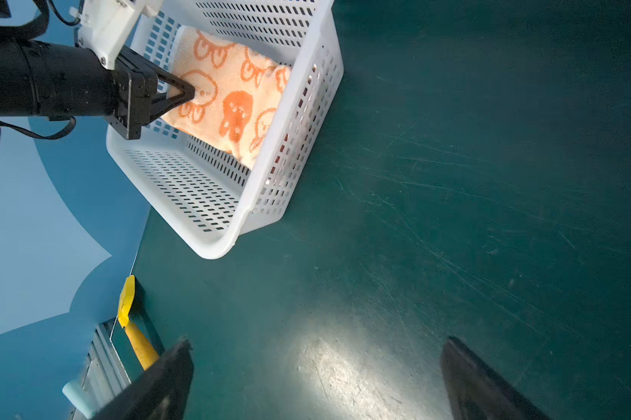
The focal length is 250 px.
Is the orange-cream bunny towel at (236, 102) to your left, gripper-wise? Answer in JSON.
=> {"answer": true}
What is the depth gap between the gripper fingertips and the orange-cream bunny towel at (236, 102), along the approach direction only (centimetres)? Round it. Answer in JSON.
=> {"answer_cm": 27}
